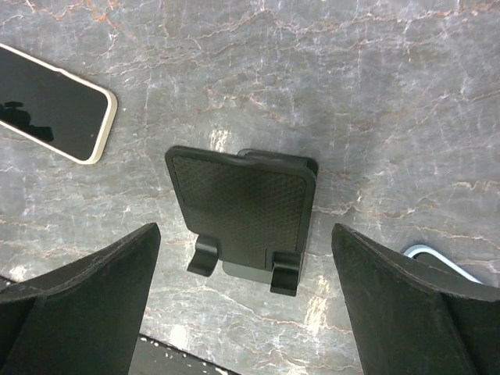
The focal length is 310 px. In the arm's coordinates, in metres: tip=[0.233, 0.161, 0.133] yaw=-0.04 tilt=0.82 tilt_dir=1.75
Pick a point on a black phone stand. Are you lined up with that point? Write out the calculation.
Black phone stand: at (242, 207)
Going straight down, the gripper lands at: (247, 228)
Offset right in the image ≈ 0.000 m
Offset up in the image ≈ 0.012 m
Image right, in the arm's axes = (cos(yaw), sin(yaw)) = (cos(-0.04), sin(-0.04)) = (0.999, -0.040)
Image up, in the arm's axes = (-sin(yaw), cos(yaw)) = (0.040, 0.999)
Move = offset right × image right + offset up × image up = 0.000 × (0.999, -0.040) + 0.012 × (0.040, 0.999) = (0.000, 0.012) m
New position = tip + move = (0.233, 0.161) + (0.000, 0.012) = (0.233, 0.173) m
Distance to move = √(0.000² + 0.012²) = 0.012 m
Lined up (within 0.02 m)? 0.012 < 0.02, so yes
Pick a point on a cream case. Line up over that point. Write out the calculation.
Cream case: at (51, 109)
Going straight down, the gripper lands at: (247, 228)
Offset right in the image ≈ -0.222 m
Offset up in the image ≈ 0.089 m
Image right, in the arm's axes = (cos(yaw), sin(yaw)) = (cos(-0.04), sin(-0.04)) = (0.999, -0.040)
Image up, in the arm's axes = (-sin(yaw), cos(yaw)) = (0.040, 0.999)
Move = offset right × image right + offset up × image up = -0.222 × (0.999, -0.040) + 0.089 × (0.040, 0.999) = (-0.218, 0.098) m
New position = tip + move = (0.233, 0.161) + (-0.218, 0.098) = (0.015, 0.259) m
Distance to move = √((-0.218)² + 0.098²) = 0.239 m
Already lined up (within 0.02 m)? 0.239 ≥ 0.02, so no
